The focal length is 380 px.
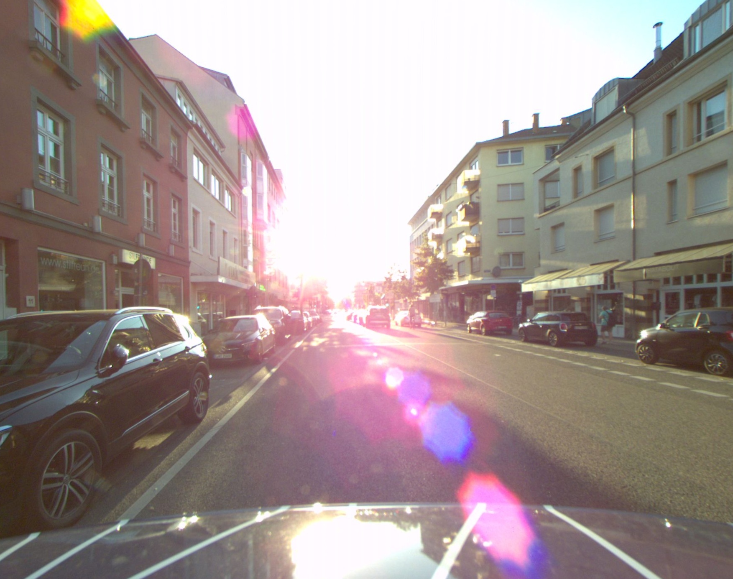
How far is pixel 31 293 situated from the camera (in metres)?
8.00

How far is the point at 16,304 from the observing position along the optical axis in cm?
762

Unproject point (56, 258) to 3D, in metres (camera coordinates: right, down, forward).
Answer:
(-7.41, -0.72, 8.92)

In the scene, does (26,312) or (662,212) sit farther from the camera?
(662,212)

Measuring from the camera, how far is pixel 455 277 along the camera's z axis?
4257 centimetres

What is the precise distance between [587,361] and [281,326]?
460 inches

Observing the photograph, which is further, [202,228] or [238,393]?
[202,228]

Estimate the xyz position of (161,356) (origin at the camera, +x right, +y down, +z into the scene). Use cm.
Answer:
(-255, 84, 460)

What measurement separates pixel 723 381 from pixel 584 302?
41.7 ft

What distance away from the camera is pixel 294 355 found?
13644 millimetres

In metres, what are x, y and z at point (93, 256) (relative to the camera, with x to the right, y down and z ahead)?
(-7.48, -0.89, 10.27)

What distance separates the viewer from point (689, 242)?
1494cm

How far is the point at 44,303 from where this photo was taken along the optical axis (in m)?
9.11

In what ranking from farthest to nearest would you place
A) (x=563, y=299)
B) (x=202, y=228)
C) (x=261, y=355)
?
(x=563, y=299), (x=202, y=228), (x=261, y=355)

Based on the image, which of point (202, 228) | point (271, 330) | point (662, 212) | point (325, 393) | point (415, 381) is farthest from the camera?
point (202, 228)

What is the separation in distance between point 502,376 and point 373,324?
19.7 metres

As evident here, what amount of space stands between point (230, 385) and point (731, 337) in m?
11.4

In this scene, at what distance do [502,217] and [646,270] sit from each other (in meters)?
20.5

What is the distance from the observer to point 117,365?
13.5ft

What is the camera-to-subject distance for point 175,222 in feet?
53.1

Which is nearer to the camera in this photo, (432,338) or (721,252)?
(721,252)

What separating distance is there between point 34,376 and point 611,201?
22.2 metres

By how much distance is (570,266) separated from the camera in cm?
2217
